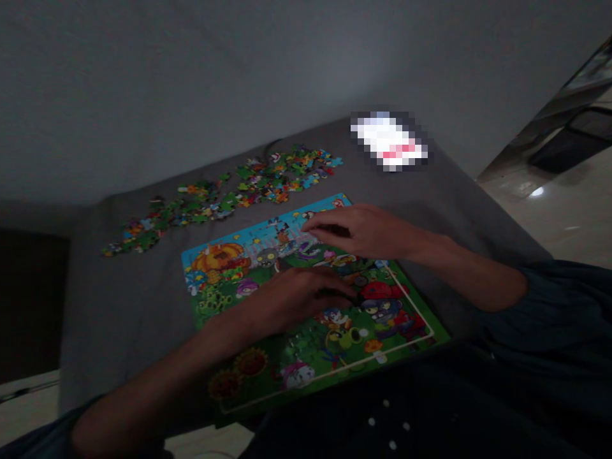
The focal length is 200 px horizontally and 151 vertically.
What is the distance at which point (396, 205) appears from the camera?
0.297 m

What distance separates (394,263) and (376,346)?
0.132m

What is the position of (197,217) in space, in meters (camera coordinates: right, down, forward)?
(-0.187, -0.028, 0.404)

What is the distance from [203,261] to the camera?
0.366m

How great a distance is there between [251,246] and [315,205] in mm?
135

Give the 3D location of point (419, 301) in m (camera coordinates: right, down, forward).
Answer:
(0.142, 0.120, 0.234)

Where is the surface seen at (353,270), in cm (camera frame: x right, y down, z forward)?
(6.8, 7.7, 28.1)

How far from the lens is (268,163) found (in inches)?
16.18

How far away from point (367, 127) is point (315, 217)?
28.2 cm

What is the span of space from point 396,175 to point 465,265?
0.742 feet

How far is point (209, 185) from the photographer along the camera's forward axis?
0.433 metres

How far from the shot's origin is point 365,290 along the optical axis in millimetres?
260

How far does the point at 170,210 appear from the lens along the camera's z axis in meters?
0.431

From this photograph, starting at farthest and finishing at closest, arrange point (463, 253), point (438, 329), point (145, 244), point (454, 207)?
1. point (145, 244)
2. point (454, 207)
3. point (438, 329)
4. point (463, 253)

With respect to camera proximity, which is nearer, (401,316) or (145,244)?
(401,316)

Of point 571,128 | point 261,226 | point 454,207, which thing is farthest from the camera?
point 571,128

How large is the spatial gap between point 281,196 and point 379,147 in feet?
0.671

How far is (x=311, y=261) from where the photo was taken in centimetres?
30.4

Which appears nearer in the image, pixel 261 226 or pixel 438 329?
pixel 438 329

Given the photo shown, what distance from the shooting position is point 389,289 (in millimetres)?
251

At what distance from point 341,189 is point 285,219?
0.374 ft

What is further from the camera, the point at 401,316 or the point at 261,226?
the point at 261,226

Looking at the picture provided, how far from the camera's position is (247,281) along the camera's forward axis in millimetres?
325
